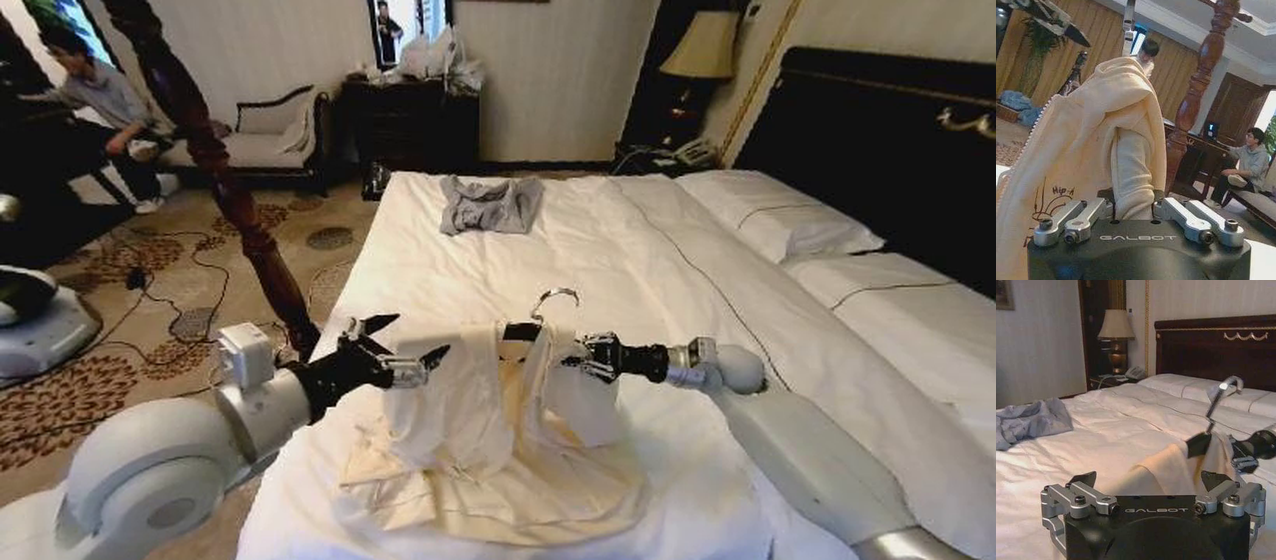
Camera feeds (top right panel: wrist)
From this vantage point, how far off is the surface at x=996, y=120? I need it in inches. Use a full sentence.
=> The range from the camera to the surface at x=996, y=120 is 139 inches.
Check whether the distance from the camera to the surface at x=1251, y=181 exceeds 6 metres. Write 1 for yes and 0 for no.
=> 0
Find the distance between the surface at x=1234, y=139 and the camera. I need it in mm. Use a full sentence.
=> From where the picture was taken, the surface at x=1234, y=139 is about 5234 millimetres away.
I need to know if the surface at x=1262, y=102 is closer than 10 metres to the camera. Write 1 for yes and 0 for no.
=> 1
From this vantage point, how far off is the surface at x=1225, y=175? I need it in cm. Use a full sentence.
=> Seen from the camera, the surface at x=1225, y=175 lies at a depth of 380 centimetres.
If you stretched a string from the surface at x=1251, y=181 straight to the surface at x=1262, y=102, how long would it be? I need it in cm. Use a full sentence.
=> In the real scene, the surface at x=1251, y=181 and the surface at x=1262, y=102 are separated by 196 centimetres, point to point.
